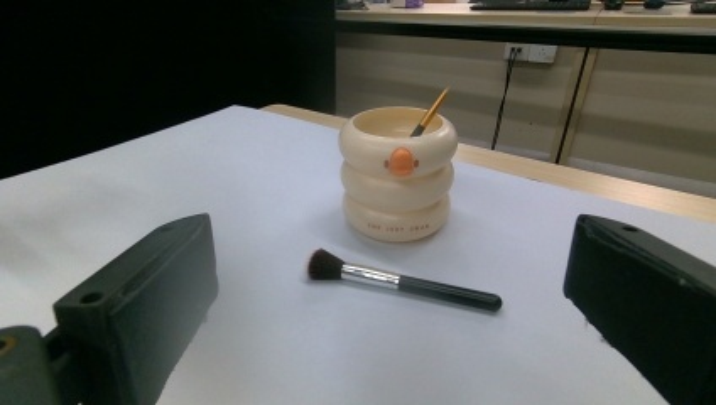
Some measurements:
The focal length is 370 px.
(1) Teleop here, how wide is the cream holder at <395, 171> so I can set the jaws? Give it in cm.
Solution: 9.6cm
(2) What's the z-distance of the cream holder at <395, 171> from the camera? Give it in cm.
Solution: 28.2cm
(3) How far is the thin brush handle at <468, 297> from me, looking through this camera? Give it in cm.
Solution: 26.3cm
